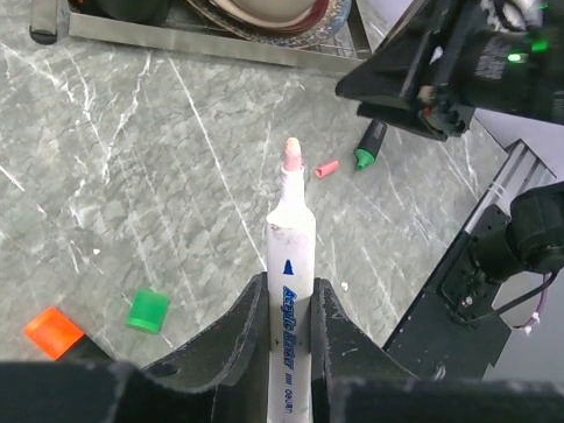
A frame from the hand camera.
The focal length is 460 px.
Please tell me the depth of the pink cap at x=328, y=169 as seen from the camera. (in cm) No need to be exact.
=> 54 centimeters
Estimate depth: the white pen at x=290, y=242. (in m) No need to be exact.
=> 0.12 meters
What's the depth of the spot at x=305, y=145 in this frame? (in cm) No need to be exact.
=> 55 centimeters
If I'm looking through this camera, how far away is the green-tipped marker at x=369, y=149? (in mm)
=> 568 millimeters
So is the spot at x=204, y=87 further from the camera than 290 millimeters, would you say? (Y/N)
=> Y
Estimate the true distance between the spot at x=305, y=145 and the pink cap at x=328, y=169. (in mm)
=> 40 millimeters
